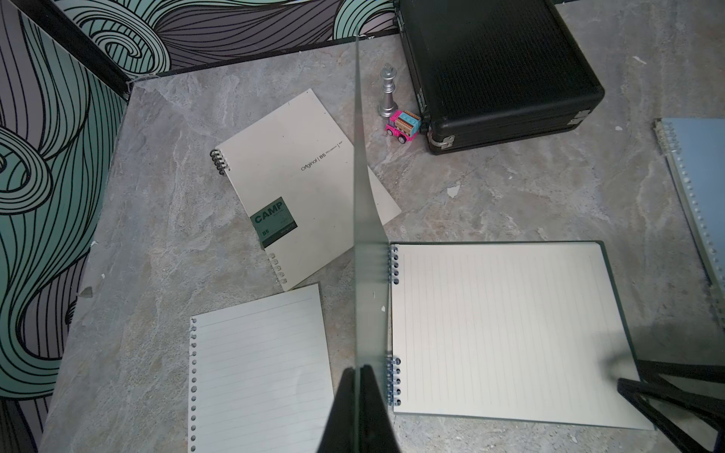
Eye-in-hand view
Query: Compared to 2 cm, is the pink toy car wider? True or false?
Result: True.
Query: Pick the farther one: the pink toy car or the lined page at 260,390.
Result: The pink toy car.
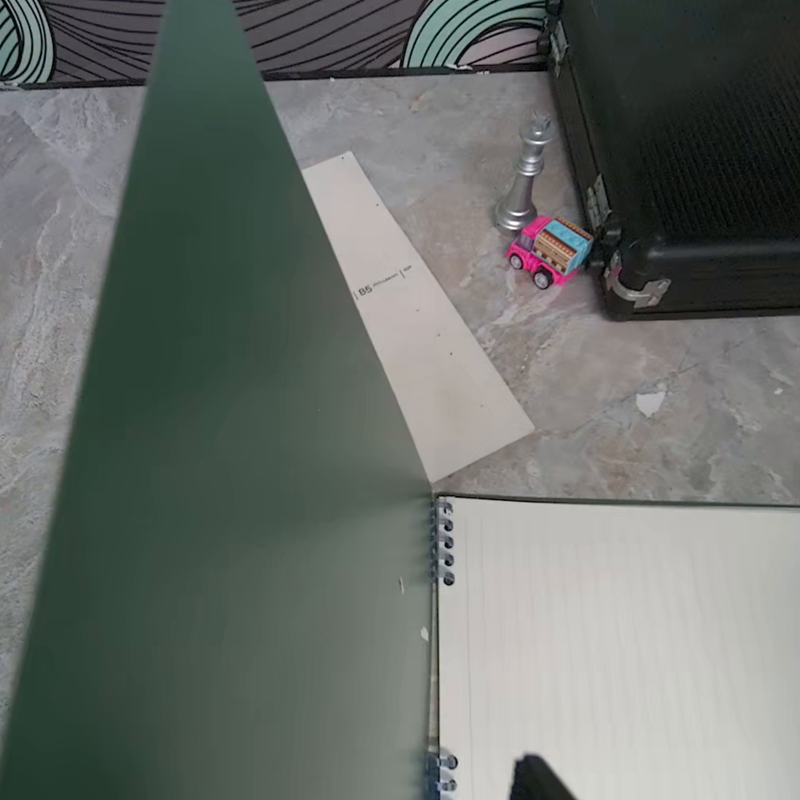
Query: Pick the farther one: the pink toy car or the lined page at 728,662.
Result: The pink toy car.
